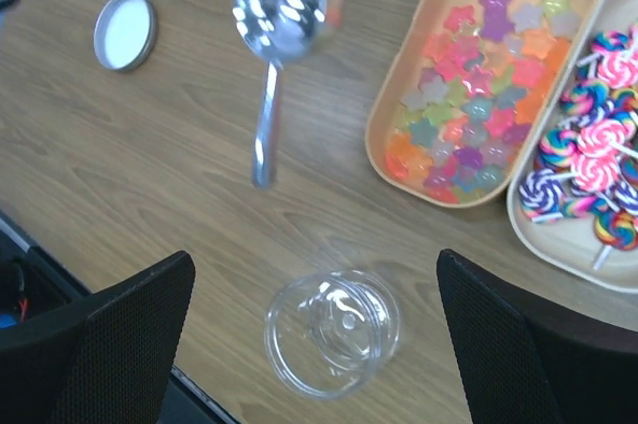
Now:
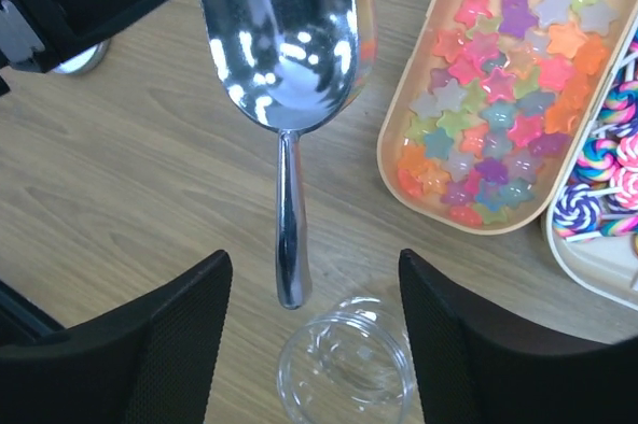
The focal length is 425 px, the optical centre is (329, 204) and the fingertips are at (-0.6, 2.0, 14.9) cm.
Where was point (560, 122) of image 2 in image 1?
[529, 114]
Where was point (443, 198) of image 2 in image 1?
[425, 181]
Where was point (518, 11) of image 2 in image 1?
[498, 18]
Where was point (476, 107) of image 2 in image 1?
[459, 101]
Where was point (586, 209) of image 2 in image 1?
[550, 192]
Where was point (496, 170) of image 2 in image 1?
[472, 156]
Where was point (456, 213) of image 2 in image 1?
[435, 194]
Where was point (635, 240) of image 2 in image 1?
[595, 222]
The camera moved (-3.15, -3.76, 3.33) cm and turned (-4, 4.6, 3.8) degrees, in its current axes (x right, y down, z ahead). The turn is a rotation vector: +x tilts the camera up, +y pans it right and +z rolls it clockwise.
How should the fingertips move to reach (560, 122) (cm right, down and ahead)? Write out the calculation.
In image 1: (529, 114)
Lens distortion: small
Corrected for the turn = (529, 114) rotated by (4, -4.6, -3.8) degrees = (485, 74)
Shift in x = 485 - 560 = -75 px
Pixels from centre = 485 - 329 = 156 px
Depth = (focal length * move right - pixels from centre * move ahead) / shift = (425 * (-3.15) - 156 * 3.33) / (-75) = (-1338.75 - 519.48) / (-75) = -1858.23 / (-75) = 24.8 cm
Right of the camera ~ 13.7 cm
Down from the camera ~ -4.9 cm
From the fingertips = (right, down, depth) - fingertips = (13.7, -4.9, 24.8) - (-0.6, 2.0, 14.9) = (14.3, -6.9, 9.9) cm
If I closed now, would that point be between the fingertips? no
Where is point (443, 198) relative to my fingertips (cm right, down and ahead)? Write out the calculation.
In image 1: (425, 181)
Lens distortion: small
Corrected for the turn = (425, 181) rotated by (4, -4.6, -3.8) degrees = (388, 146)
Shift in x = 388 - 443 = -55 px
Pixels from centre = 388 - 329 = 59 px
Depth = (focal length * move right - pixels from centre * move ahead) / shift = (425 * (-3.15) - 59 * 3.33) / (-55) = (-1338.75 - 196.47) / (-55) = -1535.22 / (-55) = 27.9 cm
Right of the camera = (x - centre x) * depth / focal length = (443 - 329) * 27.9 / 425 = 7.5 cm
Down from the camera = (y - centre y) * depth / focal length = (198 - 204) * 27.9 / 425 = -0.4 cm
From the fingertips = (right, down, depth) - fingertips = (7.5, -0.4, 27.9) - (-0.6, 2.0, 14.9) = (8.1, -2.4, 13.0) cm
If I closed now, would that point be between the fingertips? no
